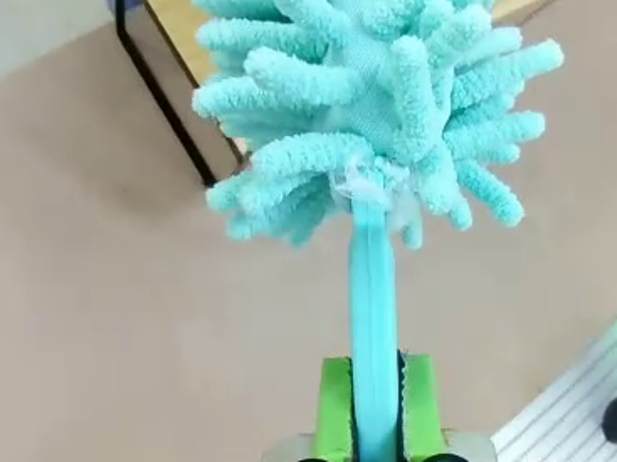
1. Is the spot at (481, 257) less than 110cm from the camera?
yep
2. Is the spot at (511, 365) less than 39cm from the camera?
nope
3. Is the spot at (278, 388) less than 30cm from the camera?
nope
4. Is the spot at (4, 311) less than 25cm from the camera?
nope
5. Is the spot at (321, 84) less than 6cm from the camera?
nope
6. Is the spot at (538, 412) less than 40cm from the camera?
nope
